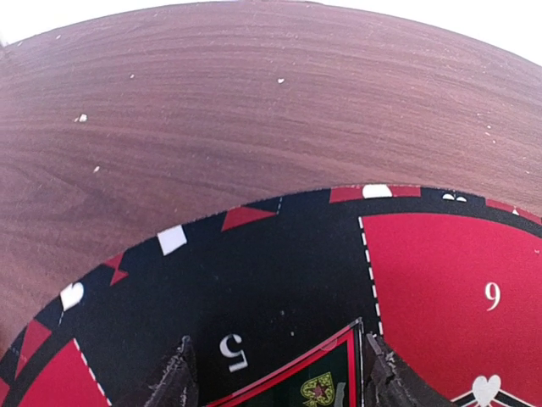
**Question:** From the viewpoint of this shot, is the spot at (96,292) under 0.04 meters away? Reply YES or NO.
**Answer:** NO.

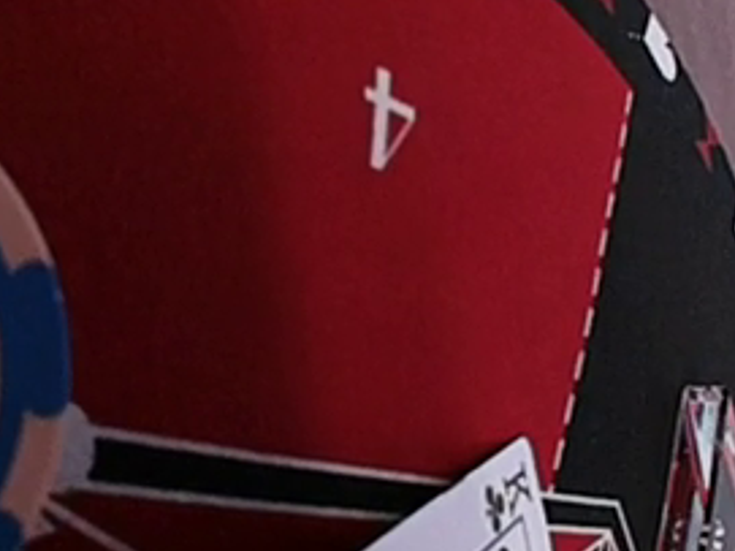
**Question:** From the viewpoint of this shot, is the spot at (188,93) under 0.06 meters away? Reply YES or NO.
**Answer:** NO.

